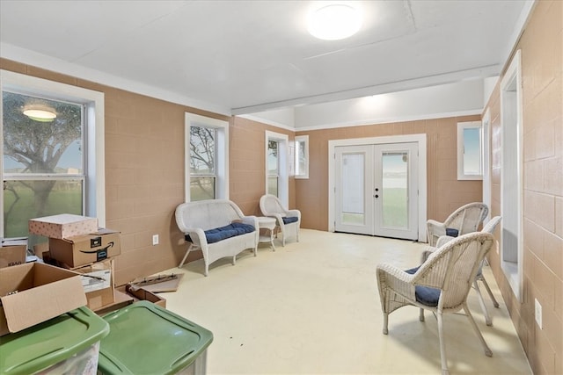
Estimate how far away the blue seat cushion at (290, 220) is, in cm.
530.9
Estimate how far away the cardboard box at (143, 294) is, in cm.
225.2
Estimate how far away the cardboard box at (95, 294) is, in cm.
190.5
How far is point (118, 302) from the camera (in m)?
1.966
